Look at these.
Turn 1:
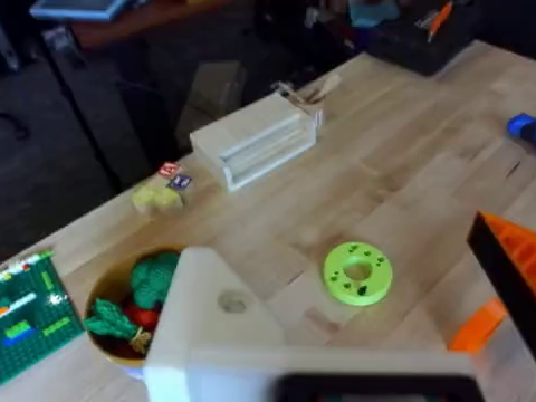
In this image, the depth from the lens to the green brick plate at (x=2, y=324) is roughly 54.9 cm.
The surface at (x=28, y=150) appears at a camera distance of 235.3 cm.
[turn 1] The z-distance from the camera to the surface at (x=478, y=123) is 74.7 cm.
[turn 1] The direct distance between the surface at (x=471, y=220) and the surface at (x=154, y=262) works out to 45.5 cm.
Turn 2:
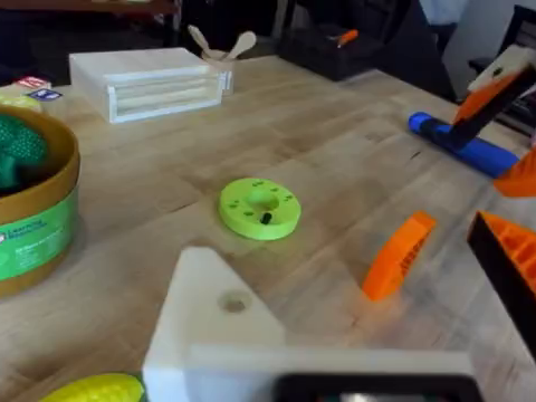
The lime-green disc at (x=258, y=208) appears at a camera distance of 46.3 cm.
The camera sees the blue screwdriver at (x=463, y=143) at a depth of 39.8 cm.
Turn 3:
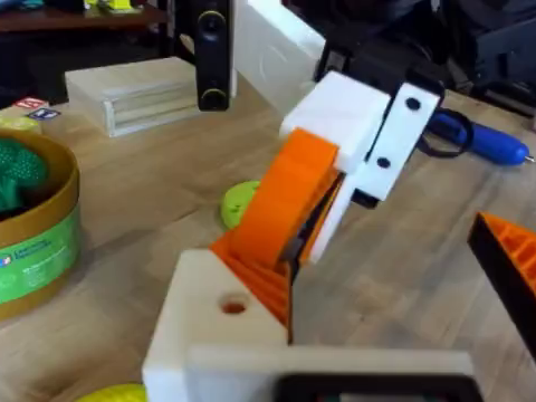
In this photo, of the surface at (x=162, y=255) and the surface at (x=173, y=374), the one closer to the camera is the surface at (x=173, y=374).
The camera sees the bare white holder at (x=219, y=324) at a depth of 9.9 cm.
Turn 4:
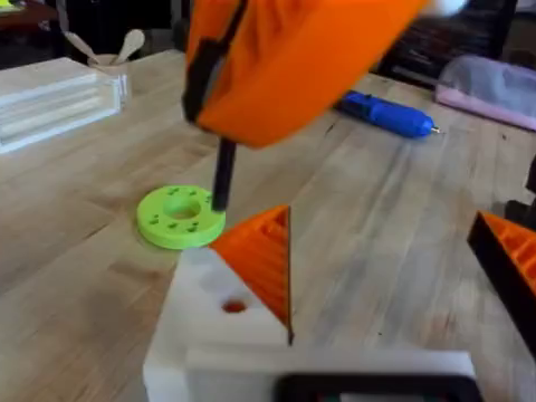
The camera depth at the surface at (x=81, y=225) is 42.7 cm.
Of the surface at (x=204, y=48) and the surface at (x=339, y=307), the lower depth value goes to the surface at (x=204, y=48).
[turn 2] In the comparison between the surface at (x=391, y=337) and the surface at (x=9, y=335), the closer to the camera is the surface at (x=9, y=335).
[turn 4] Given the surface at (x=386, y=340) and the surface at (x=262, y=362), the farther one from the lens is the surface at (x=386, y=340).
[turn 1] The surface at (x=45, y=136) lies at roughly 243.2 cm from the camera.
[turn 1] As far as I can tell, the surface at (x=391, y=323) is 50.1 cm from the camera.
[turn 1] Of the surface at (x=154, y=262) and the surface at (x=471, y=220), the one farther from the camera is the surface at (x=471, y=220).
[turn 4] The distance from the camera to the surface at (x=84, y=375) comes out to 29.9 cm.
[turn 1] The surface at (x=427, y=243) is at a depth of 57.6 cm.
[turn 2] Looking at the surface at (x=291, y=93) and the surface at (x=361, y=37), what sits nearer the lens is the surface at (x=291, y=93).
